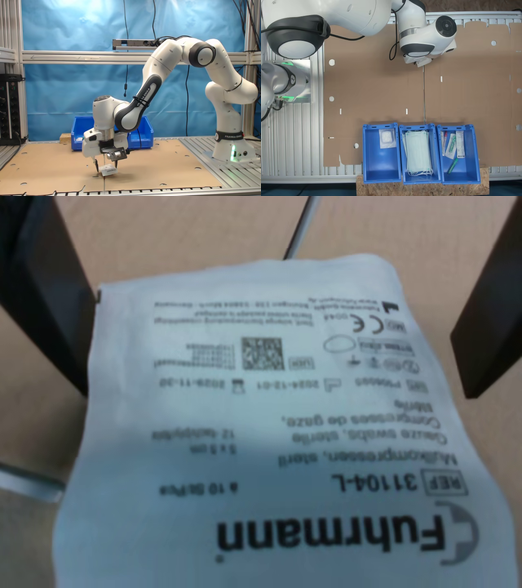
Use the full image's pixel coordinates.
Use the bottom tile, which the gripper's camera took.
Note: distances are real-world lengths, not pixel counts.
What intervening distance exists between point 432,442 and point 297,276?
1.91 inches

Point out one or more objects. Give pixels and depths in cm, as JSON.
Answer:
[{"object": "cotton packet", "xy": [269, 442], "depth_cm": 8.6}]

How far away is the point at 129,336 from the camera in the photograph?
0.326 feet

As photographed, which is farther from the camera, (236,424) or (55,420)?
(55,420)

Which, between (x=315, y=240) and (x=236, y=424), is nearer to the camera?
(x=236, y=424)

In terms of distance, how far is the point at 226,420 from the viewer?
0.09 meters

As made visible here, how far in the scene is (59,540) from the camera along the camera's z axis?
7.6 centimetres

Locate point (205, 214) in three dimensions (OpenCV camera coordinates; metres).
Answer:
(-0.020, -0.062, 0.178)

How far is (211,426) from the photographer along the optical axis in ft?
0.28

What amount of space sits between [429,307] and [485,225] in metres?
0.06

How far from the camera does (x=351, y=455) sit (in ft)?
0.28

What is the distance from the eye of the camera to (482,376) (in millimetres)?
106

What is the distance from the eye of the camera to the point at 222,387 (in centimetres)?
9.2

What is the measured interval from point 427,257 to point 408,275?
1.4 cm

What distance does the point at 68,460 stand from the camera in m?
0.11

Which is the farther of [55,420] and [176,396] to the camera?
[55,420]

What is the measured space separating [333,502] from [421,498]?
1.5 centimetres

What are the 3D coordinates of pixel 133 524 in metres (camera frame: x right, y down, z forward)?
(-0.020, 0.020, 0.077)
